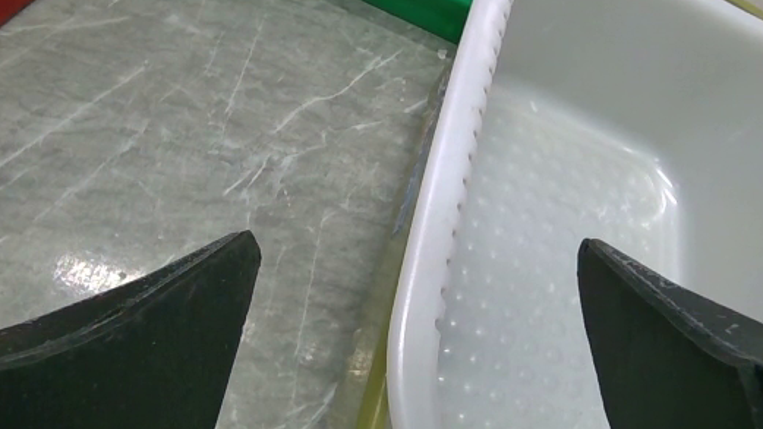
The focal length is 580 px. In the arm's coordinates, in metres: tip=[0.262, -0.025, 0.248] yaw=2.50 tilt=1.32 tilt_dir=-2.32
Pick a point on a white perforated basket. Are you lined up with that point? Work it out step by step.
White perforated basket: pixel (626, 110)
Where the gripper would land, going straight down: (274, 354)
Offset right in the picture ≈ 0.232 m
Offset up in the picture ≈ 0.188 m
Picture right, in the arm's axes = (cos(yaw), sin(yaw)) = (cos(2.50), sin(2.50)) = (-0.801, 0.598)
Picture up, in the arm's axes = (-sin(yaw), cos(yaw)) = (-0.598, -0.801)
Move = offset right × picture right + offset up × picture up = 0.232 × (-0.801, 0.598) + 0.188 × (-0.598, -0.801) = (-0.298, -0.012) m
Goal = tip + move = (0.262, -0.025) + (-0.298, -0.012) = (-0.036, -0.037) m
Distance to move = √((-0.298)² + (-0.012)²) = 0.298 m
Lined up (within 0.02 m)? 0.298 ≥ 0.02, so no
